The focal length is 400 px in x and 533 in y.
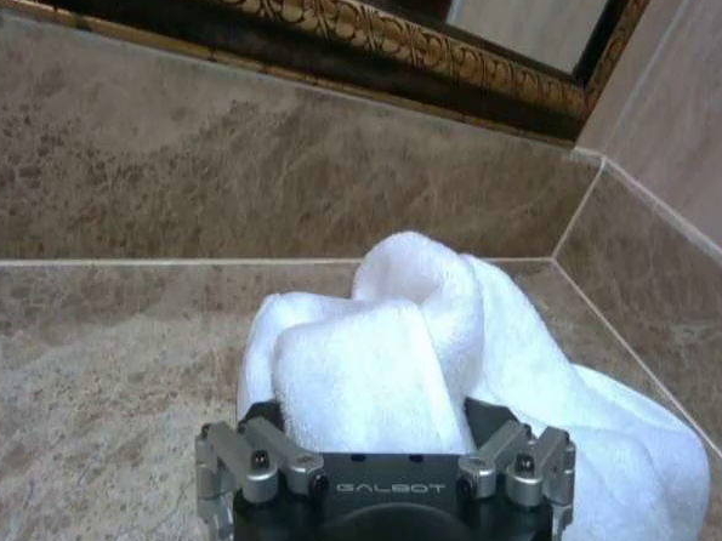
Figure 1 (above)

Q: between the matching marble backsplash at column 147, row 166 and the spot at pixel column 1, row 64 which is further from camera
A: the matching marble backsplash at column 147, row 166
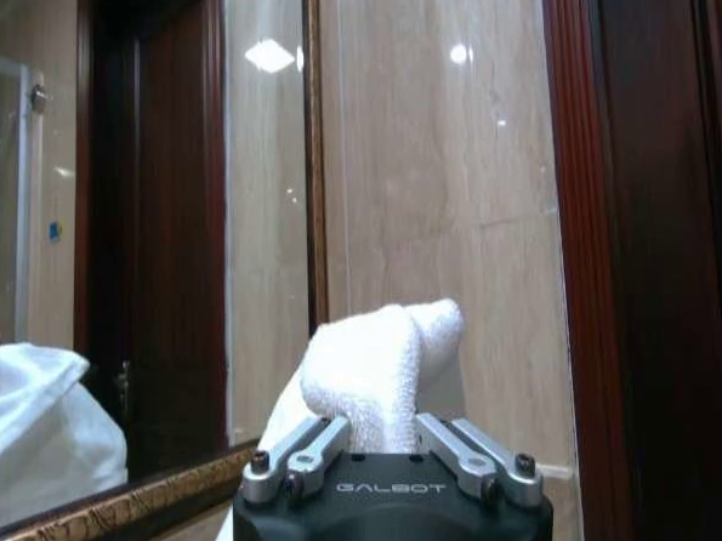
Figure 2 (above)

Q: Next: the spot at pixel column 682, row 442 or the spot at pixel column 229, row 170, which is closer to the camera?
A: the spot at pixel column 682, row 442
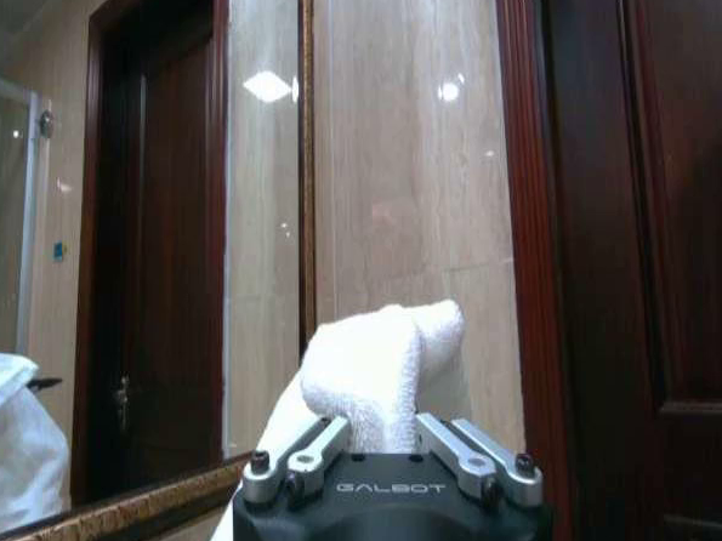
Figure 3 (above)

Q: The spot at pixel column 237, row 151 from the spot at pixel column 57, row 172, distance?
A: roughly 90.3 centimeters
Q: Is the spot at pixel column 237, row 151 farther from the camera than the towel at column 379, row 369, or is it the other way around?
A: the spot at pixel column 237, row 151
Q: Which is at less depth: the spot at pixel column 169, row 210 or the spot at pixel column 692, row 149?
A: the spot at pixel column 692, row 149
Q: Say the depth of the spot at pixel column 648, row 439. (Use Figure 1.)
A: roughly 21.7 centimeters
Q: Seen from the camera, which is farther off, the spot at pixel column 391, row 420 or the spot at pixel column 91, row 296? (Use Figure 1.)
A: the spot at pixel column 91, row 296
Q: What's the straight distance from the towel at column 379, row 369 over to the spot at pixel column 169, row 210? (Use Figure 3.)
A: roughly 113.4 centimeters
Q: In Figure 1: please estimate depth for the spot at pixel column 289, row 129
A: roughly 27.3 centimeters
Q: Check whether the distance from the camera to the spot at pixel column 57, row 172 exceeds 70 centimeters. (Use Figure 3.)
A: yes
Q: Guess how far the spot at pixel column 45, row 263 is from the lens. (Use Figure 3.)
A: roughly 141.8 centimeters
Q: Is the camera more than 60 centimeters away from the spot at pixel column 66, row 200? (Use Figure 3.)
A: yes
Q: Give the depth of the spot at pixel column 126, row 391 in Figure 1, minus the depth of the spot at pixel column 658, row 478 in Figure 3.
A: -40.1 centimeters
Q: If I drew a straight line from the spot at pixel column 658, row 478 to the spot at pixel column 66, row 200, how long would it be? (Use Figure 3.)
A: roughly 176.5 centimeters
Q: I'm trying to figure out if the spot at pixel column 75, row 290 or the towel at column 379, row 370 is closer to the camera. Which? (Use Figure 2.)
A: the towel at column 379, row 370
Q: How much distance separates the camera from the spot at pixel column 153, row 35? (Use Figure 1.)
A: roughly 21.9 centimeters
